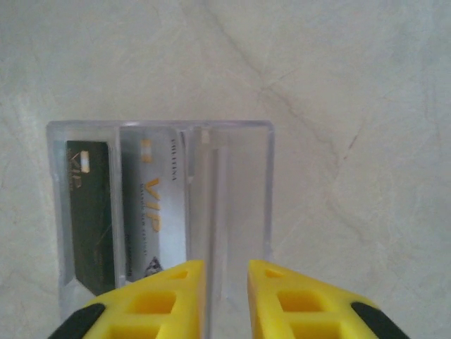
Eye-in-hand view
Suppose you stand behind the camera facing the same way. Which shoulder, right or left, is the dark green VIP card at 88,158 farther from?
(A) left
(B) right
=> B
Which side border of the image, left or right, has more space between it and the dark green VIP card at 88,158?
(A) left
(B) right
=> B
